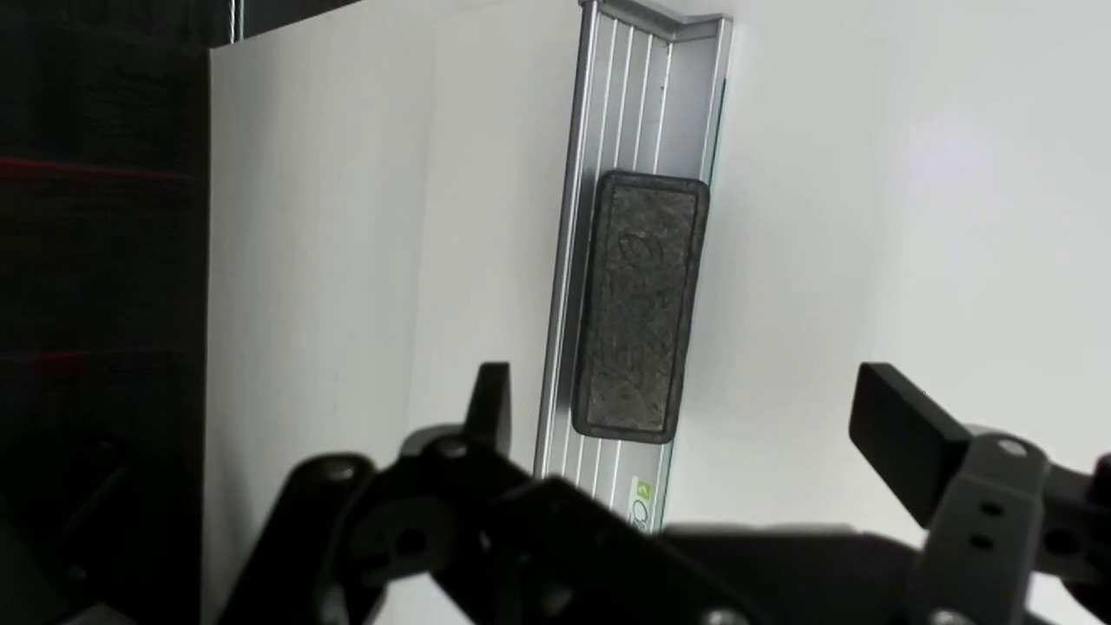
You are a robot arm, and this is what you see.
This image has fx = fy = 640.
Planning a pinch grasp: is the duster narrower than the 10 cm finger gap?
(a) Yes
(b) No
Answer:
a
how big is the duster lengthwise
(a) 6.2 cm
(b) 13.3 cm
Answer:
b
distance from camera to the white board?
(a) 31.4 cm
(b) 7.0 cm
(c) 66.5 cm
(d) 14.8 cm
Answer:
a
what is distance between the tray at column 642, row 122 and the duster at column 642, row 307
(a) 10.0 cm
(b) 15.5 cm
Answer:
a
